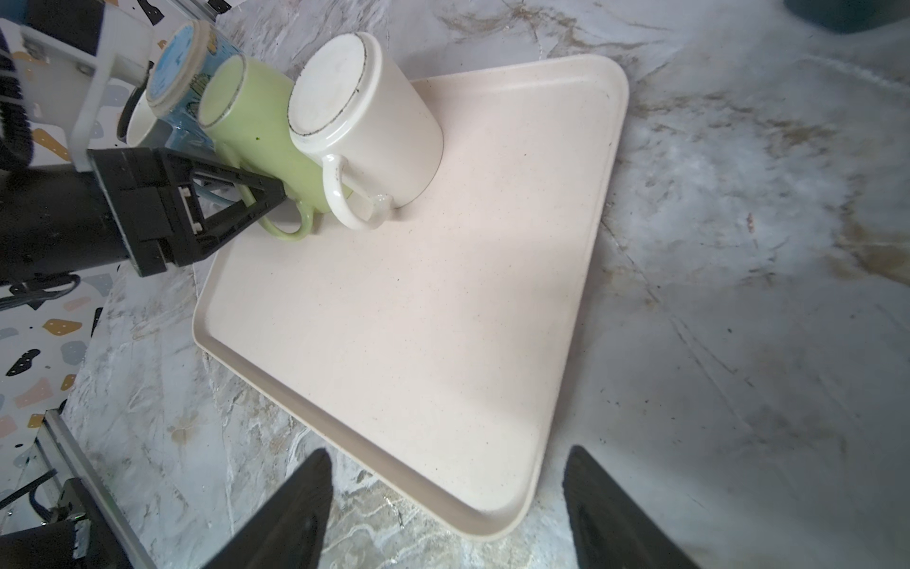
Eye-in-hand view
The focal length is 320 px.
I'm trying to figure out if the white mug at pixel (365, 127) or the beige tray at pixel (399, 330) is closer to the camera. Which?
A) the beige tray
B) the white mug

B

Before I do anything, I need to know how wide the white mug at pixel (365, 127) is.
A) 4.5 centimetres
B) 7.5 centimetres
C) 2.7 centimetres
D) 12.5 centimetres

B

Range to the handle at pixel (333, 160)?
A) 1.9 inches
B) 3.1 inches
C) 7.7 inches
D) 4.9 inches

C

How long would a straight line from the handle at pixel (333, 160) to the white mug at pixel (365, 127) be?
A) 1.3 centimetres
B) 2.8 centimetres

B

